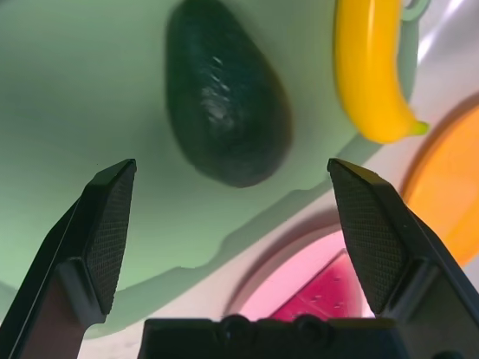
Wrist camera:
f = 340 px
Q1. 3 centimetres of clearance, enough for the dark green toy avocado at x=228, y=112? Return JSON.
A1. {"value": false}

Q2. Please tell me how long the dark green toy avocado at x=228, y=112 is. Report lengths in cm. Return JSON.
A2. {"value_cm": 9.5}

